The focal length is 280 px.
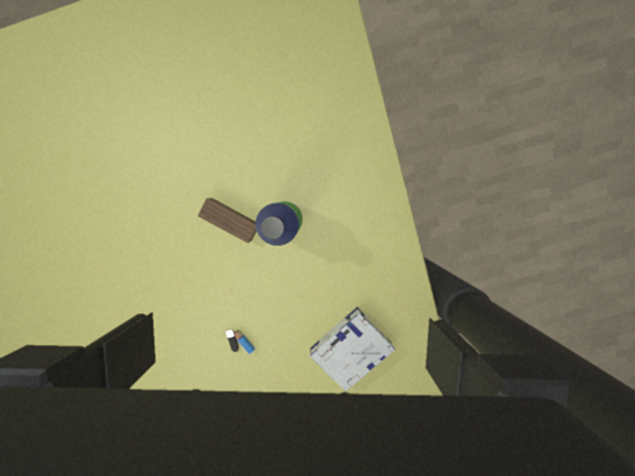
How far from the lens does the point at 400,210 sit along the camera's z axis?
515 millimetres

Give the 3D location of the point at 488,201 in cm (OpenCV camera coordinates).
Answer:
(70.7, -15.0, 117.6)

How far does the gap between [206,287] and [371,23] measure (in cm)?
113.6

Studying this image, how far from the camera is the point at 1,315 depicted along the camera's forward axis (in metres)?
0.551

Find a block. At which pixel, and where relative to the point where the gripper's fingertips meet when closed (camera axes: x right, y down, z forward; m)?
(228, 219), offset (-0.143, -0.073, 0.377)

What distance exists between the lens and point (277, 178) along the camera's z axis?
50.8 centimetres

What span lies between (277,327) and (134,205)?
34.7 centimetres

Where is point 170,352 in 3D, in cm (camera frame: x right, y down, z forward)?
(-29.0, 22.5, 56.0)

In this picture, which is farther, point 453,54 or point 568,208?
point 568,208

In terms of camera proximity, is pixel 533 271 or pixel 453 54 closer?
pixel 453 54

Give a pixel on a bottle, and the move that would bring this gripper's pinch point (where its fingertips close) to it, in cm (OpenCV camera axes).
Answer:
[279, 223], offset (-4.0, -6.0, 26.4)

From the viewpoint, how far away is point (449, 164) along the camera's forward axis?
115.5 cm

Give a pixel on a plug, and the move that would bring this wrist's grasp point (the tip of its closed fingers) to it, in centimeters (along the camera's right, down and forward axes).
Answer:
[244,341], offset (-12.8, 15.6, 42.5)

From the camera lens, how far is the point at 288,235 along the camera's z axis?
0.411 m

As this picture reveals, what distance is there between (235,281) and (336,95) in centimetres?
37.9

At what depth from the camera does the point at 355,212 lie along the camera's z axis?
51.6cm

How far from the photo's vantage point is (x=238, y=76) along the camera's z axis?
484mm

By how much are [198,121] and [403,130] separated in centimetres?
87.5

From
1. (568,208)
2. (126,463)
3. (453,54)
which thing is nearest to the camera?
(126,463)

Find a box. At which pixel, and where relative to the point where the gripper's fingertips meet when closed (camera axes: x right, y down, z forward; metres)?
[348,342], offset (0.068, 0.150, 0.405)

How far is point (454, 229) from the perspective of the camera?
47.03 inches
